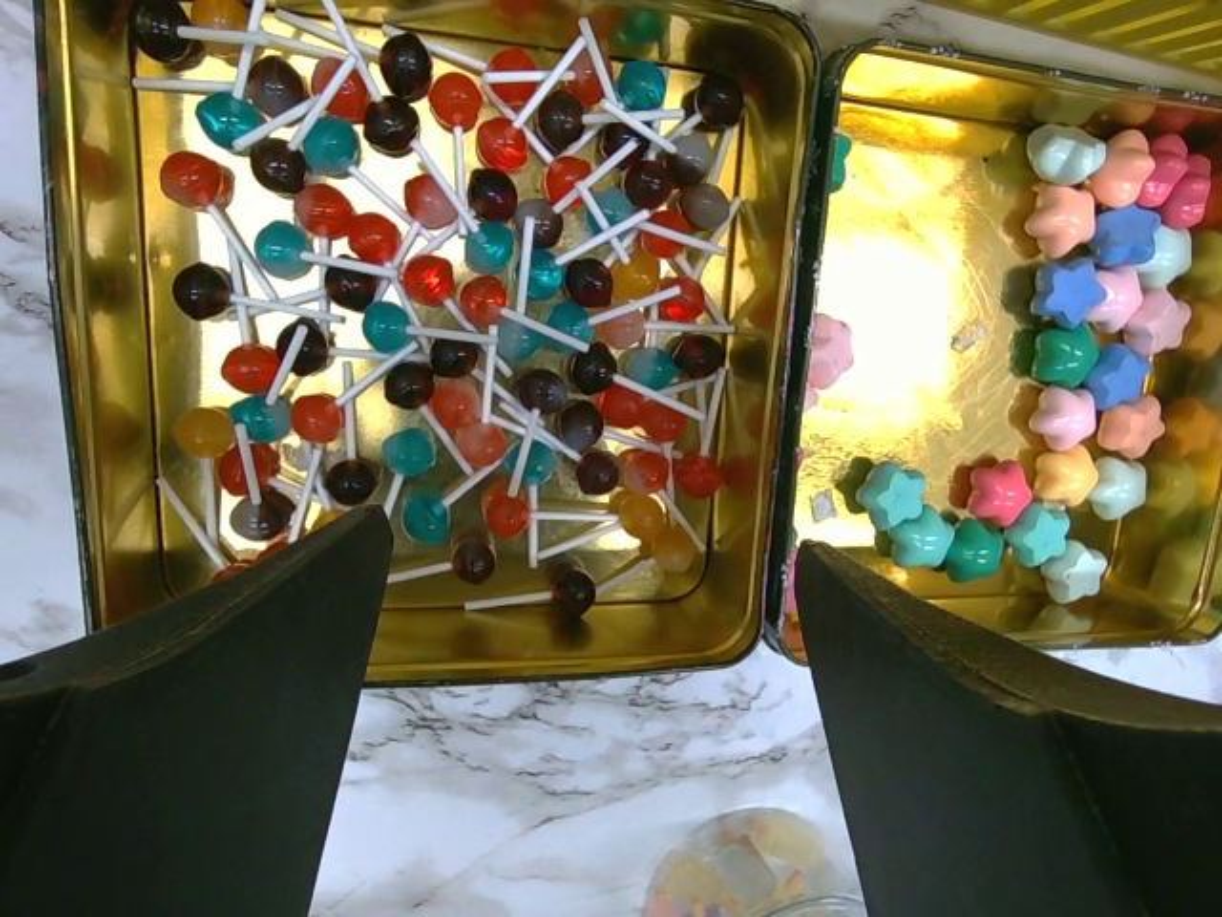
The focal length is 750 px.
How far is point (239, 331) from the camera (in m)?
0.212
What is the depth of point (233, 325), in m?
0.212
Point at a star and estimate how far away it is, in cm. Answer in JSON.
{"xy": [1072, 574], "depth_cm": 27.7}
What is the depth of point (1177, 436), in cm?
27.6
